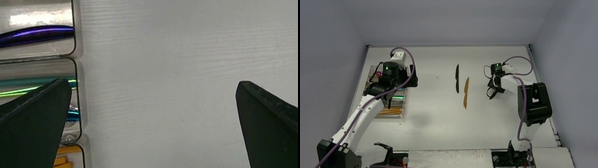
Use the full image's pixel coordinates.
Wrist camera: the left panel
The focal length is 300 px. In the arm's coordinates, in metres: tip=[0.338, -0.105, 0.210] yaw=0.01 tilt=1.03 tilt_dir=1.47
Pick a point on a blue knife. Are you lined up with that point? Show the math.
Blue knife: pixel (4, 38)
Going straight down, the gripper lands at: (128, 90)
Error right in the image: about -0.132 m
Error up in the image: about 0.053 m
Image right, in the arm's axes = (cos(yaw), sin(yaw)) = (cos(0.01), sin(0.01)) = (1.000, 0.010)
Image up, in the arm's axes = (-sin(yaw), cos(yaw)) = (-0.010, 1.000)
Move = error right * image right + error up * image up = -0.132 * (1.000, 0.010) + 0.053 * (-0.010, 1.000) = (-0.133, 0.052) m
Goal = tip + move = (0.338, -0.105) + (-0.133, 0.052) = (0.205, -0.053) m
Distance to move = sqrt((-0.133)^2 + 0.052^2) = 0.143 m
Lined up (within 0.02 m)? 0.143 >= 0.02, so no
